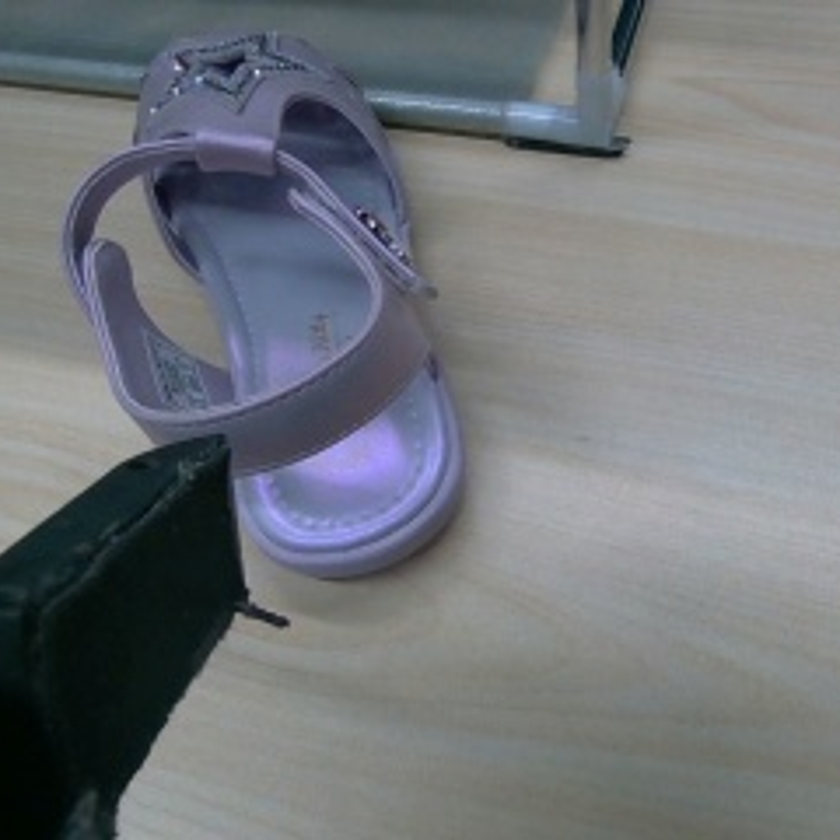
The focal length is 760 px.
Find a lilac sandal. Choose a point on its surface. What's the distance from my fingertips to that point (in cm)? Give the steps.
Where the fingertips would meet: pixel (573, 463), depth ≈ 11.2 cm
Lilac sandal: pixel (260, 159), depth ≈ 15.8 cm
Forward = object depth − fingertip depth = 15.8 − 11.2 = 4.6 cm
Right of the fingertips ≈ -6.1 cm
Down from the fingertips ≈ -6.1 cm
Distance = √(forward² + right² + down²) = √(4.6² + (-6.1)² + (-6.1)²) = 9.8 cm
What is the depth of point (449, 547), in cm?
17.8
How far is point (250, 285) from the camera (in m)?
0.207
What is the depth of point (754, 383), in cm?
19.6
